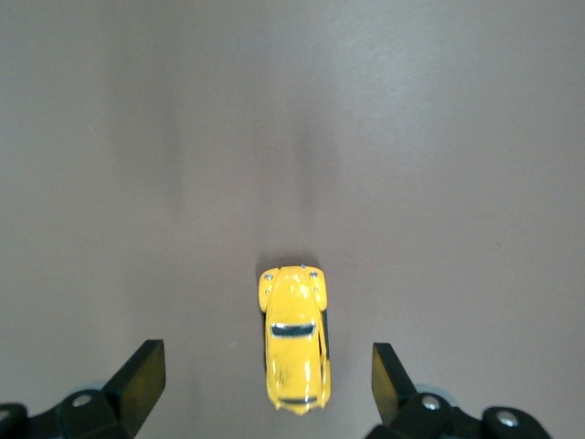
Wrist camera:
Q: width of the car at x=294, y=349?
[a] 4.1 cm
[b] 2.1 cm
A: a
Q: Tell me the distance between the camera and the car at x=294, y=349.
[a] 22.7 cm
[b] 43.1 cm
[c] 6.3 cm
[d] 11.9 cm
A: a
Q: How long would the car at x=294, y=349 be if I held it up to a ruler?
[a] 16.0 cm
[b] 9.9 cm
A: b
